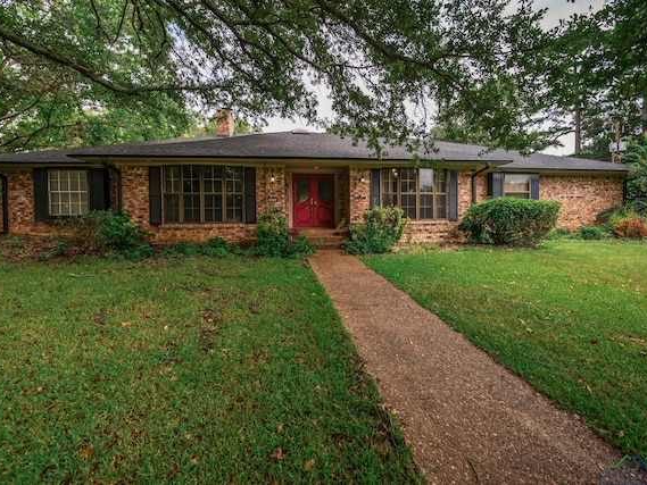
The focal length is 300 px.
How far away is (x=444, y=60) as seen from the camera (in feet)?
15.2

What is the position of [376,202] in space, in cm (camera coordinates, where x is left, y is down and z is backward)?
(-174, -131, -989)

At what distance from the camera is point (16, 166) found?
9.12 metres

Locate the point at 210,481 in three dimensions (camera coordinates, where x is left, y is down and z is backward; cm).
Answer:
(60, 126, -155)

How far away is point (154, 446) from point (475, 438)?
6.51 ft

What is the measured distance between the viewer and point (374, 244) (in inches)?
341

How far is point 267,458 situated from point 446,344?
2195 millimetres

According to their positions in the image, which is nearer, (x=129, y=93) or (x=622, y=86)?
(x=622, y=86)

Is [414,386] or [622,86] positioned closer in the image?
[414,386]

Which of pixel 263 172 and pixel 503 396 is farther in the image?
pixel 263 172

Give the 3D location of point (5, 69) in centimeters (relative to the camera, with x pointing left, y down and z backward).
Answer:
(1281, -695, -1148)

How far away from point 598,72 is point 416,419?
3.70m

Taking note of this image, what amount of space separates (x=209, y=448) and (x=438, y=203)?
1014 cm

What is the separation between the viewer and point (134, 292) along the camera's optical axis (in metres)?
4.56

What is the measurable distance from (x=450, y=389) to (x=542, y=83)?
393cm

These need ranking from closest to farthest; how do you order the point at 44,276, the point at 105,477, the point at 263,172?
1. the point at 105,477
2. the point at 44,276
3. the point at 263,172

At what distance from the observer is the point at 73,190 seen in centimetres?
950

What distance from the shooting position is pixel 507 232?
921 cm

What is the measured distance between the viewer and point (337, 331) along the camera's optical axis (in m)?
3.39

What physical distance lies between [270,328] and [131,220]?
7.16m

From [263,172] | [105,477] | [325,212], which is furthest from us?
[325,212]

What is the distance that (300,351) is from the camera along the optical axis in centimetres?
291

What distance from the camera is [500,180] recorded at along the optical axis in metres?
11.1
